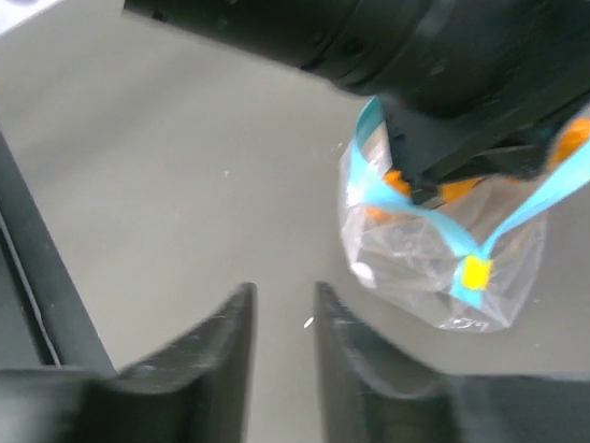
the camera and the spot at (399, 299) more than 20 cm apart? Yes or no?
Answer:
yes
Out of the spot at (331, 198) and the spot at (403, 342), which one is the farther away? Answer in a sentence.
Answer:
Between the spot at (403, 342) and the spot at (331, 198), the one that lies farther from the camera is the spot at (331, 198).
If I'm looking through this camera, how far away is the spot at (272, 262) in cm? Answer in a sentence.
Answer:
From where the picture was taken, the spot at (272, 262) is about 29 cm away.
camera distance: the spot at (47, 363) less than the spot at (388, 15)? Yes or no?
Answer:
no
